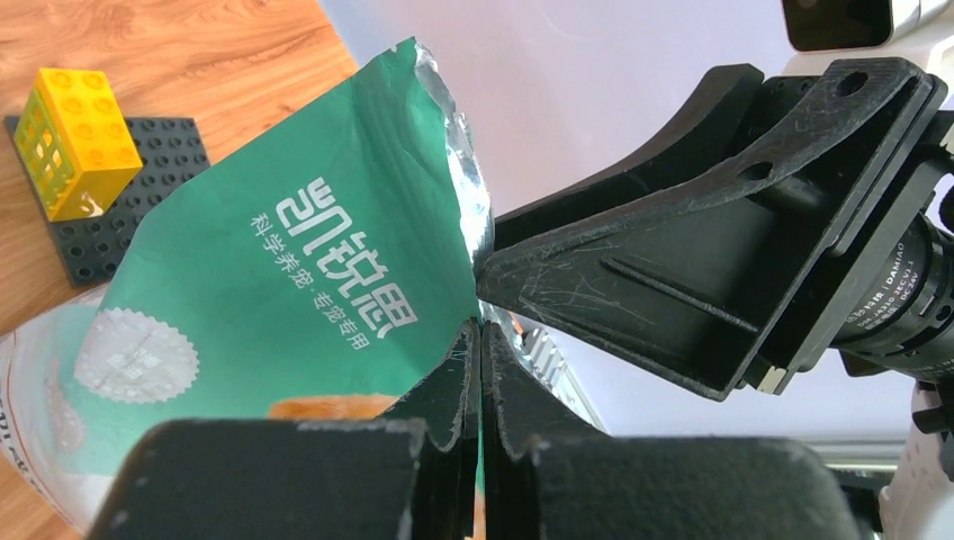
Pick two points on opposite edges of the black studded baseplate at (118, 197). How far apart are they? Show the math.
True size ≈ 16.1 cm
Edge pixels: (62, 261), (189, 118)
Apparent size = sqrt((189 - 62)^2 + (261 - 118)^2) = 191 px
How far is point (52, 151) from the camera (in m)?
0.299
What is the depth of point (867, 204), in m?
0.124
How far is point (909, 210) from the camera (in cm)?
12.7
